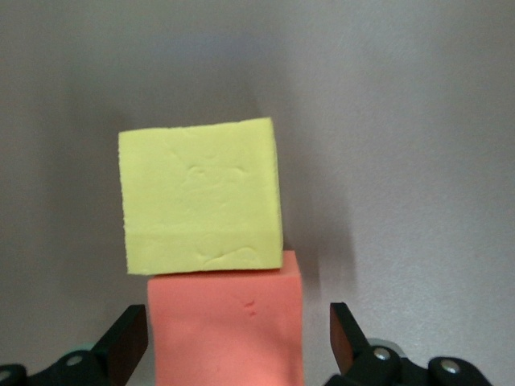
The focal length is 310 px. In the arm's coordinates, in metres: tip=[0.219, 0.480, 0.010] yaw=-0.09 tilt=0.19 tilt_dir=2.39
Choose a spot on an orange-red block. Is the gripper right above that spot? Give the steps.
Orange-red block: pixel (229, 329)
Going straight down, the gripper lands at: (238, 307)
Gap right in the picture ≈ 0.005 m (measured parallel to the ground, though from here the point appears left of the landing spot)
Gap up in the picture ≈ 0.005 m (measured parallel to the ground, though from here the point appears below the landing spot)
Picture right, in the arm's axes = (cos(yaw), sin(yaw)) = (cos(-0.09), sin(-0.09)) = (0.996, -0.090)
Picture up, in the arm's axes = (-sin(yaw), cos(yaw)) = (0.090, 0.996)
Move = gap right * picture right + gap up * picture up = 0.005 * (0.996, -0.090) + 0.005 * (0.090, 0.996) = (0.005, 0.005) m
Goal = tip + move = (0.219, 0.480) + (0.005, 0.005) = (0.224, 0.485) m
Distance to move = sqrt(0.005^2 + 0.005^2) = 0.007 m
Lined up (within 0.02 m)? 0.007 < 0.02, so yes
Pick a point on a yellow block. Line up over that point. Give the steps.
Yellow block: pixel (200, 198)
Going straight down, the gripper lands at: (238, 307)
Gap right in the picture ≈ -0.006 m
Gap up in the picture ≈ 0.059 m
Picture right, in the arm's axes = (cos(yaw), sin(yaw)) = (cos(-0.09), sin(-0.09)) = (0.996, -0.090)
Picture up, in the arm's axes = (-sin(yaw), cos(yaw)) = (0.090, 0.996)
Move = gap right * picture right + gap up * picture up = -0.006 * (0.996, -0.090) + 0.059 * (0.090, 0.996) = (-0.001, 0.059) m
Goal = tip + move = (0.219, 0.480) + (-0.001, 0.059) = (0.218, 0.539) m
Distance to move = sqrt((-0.001)^2 + 0.059^2) = 0.059 m
Lined up before moving (within 0.02 m)? 0.059 >= 0.02, so no
